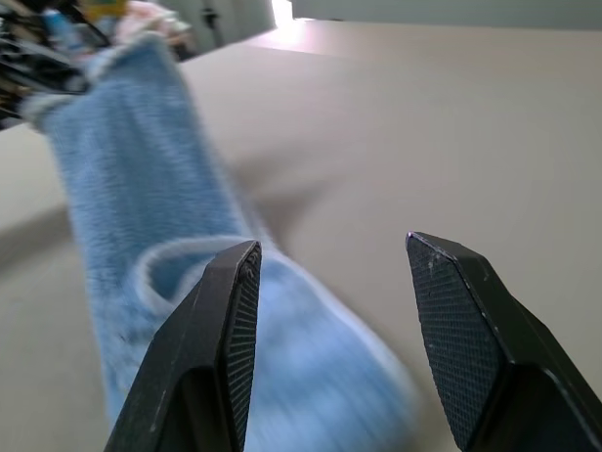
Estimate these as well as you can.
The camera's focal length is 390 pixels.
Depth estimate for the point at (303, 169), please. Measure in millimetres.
344
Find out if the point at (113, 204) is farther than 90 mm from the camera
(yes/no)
Yes.
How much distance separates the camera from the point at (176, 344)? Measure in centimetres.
6.3
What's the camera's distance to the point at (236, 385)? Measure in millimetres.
68
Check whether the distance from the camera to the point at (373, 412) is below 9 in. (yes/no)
Yes.
